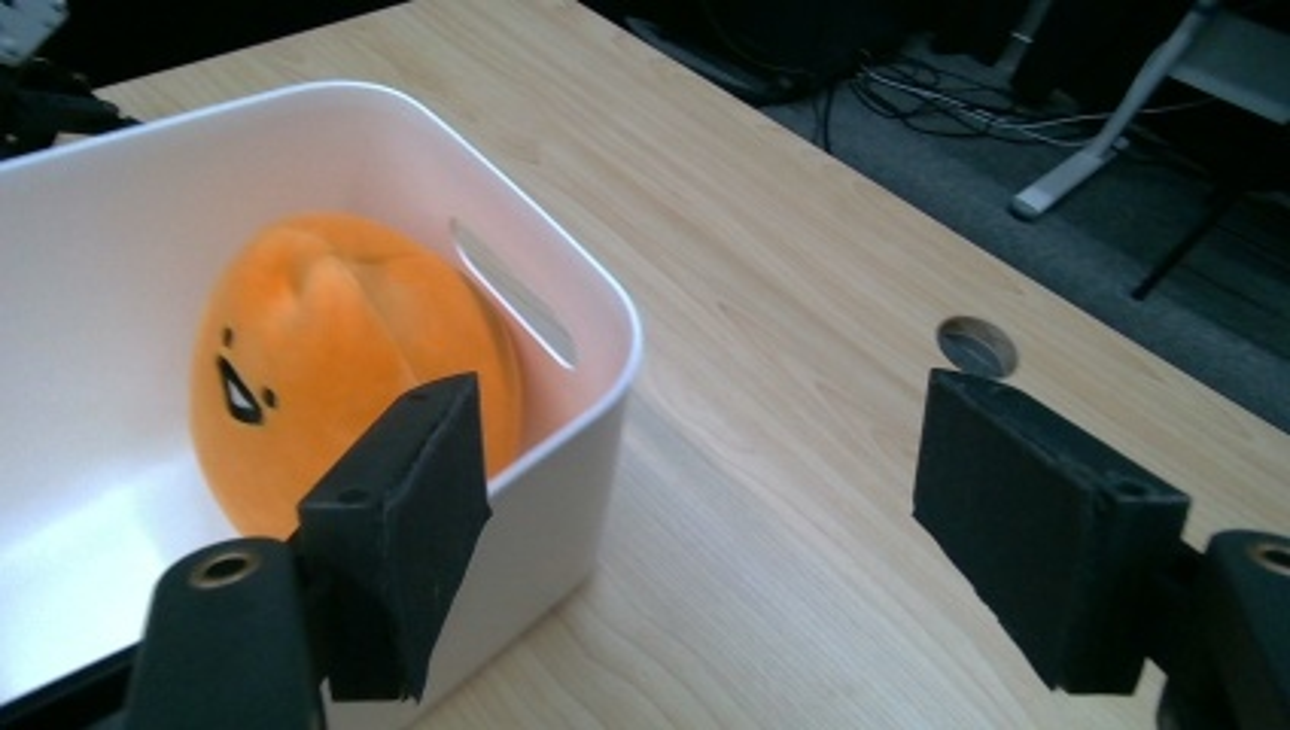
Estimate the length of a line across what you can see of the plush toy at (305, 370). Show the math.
Physical size ≈ 9.9 cm
Opposite edges: (191, 406), (487, 313)
Apparent size = √((487 − 191)² + (406 − 313)²) = 310 px
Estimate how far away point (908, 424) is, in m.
0.36
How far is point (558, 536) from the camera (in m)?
0.21
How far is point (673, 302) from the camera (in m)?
0.40
